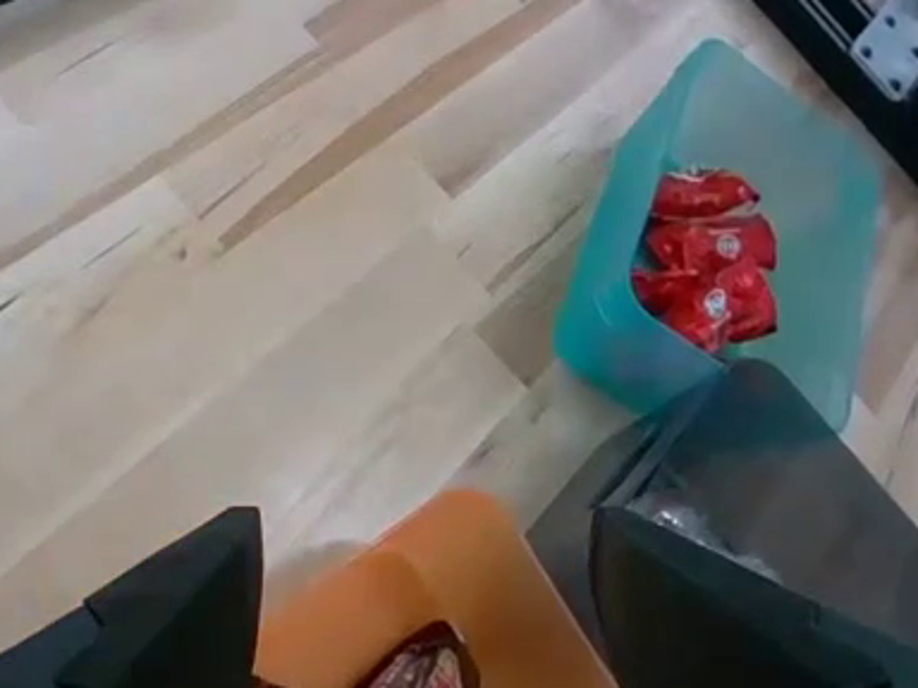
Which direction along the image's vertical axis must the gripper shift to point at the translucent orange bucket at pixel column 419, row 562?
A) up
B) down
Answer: B
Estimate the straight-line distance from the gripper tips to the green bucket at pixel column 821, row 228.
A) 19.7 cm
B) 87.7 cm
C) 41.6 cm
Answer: C
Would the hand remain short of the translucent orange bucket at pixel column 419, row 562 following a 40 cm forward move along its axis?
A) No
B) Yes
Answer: A
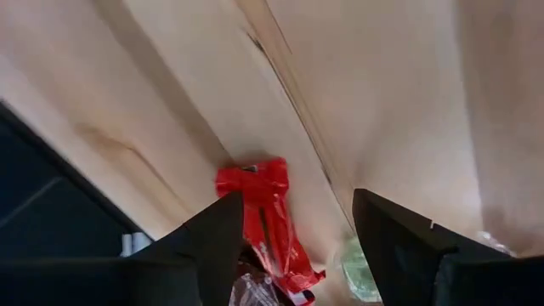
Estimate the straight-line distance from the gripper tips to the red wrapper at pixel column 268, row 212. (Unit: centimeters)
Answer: 1.8 cm
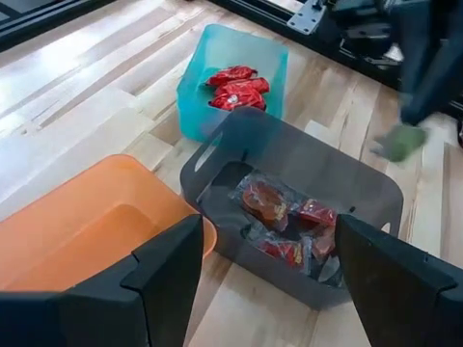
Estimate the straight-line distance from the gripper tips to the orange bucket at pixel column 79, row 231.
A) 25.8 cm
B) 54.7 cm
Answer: A
